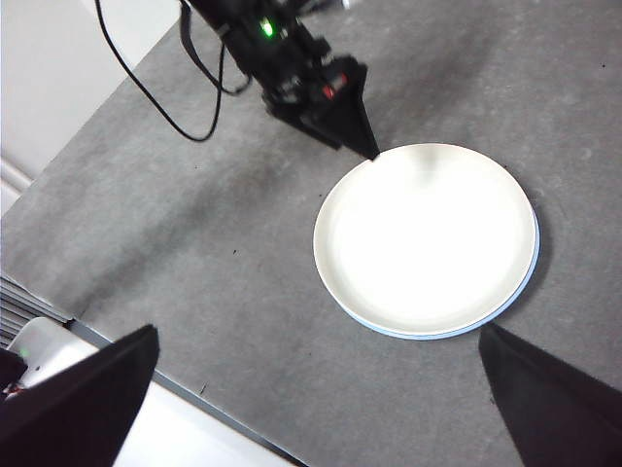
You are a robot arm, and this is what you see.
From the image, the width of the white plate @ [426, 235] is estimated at 7.9 inches.
